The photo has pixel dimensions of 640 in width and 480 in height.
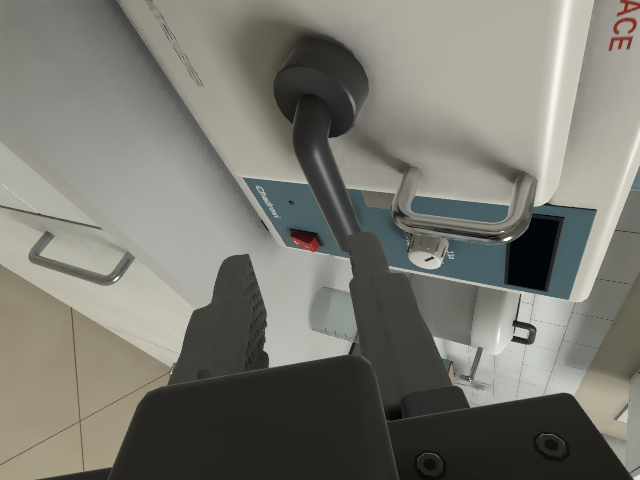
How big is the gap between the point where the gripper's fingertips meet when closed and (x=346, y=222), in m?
0.090

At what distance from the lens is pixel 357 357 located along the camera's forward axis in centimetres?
5.4

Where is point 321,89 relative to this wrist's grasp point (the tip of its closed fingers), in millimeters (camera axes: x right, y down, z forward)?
(6, -82, 36)

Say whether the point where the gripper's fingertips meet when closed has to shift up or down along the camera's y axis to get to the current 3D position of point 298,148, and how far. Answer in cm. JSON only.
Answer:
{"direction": "up", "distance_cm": 5.7}

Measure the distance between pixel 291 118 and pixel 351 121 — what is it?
34 millimetres

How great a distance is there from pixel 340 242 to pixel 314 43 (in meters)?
0.113

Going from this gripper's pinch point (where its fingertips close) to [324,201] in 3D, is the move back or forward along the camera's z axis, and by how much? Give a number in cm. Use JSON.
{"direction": "forward", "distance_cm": 7.0}

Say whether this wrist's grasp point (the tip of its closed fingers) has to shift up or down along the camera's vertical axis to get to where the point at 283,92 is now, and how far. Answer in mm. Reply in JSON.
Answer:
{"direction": "up", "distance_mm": 85}

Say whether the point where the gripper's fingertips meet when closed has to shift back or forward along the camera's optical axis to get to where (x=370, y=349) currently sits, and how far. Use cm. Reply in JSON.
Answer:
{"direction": "back", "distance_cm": 5.8}

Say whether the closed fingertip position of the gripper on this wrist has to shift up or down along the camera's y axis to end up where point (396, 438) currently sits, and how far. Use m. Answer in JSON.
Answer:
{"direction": "down", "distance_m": 0.018}

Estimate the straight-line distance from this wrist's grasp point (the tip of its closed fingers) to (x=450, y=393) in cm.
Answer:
8.3

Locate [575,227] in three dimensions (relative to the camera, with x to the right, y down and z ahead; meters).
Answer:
(0.178, -0.009, 0.294)

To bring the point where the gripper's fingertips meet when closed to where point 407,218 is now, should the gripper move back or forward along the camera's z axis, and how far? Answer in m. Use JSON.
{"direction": "forward", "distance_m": 0.065}

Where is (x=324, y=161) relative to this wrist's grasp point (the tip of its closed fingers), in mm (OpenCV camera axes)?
(8, -52, 49)

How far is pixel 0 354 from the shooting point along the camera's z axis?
1088 millimetres

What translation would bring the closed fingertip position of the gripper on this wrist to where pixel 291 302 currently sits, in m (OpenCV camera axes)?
(-0.035, 0.075, 0.439)

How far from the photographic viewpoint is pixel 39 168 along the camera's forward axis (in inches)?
11.63

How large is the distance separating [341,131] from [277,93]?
0.036 meters

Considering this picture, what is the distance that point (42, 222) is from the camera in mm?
490

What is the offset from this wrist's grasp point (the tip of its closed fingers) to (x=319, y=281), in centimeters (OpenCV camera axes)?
(0.5, 5.2, 50.7)
